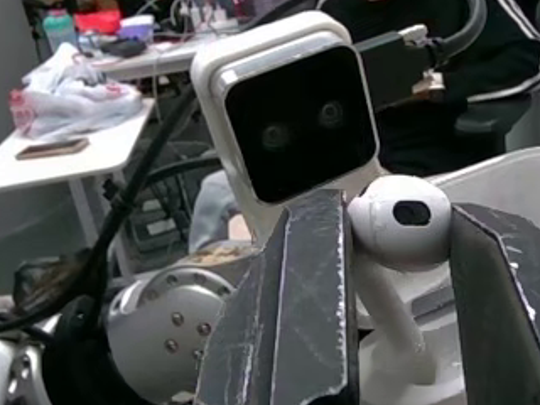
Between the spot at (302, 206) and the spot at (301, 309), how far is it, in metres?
0.024 m
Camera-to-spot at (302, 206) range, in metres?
0.089 m
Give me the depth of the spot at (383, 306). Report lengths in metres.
0.139 m
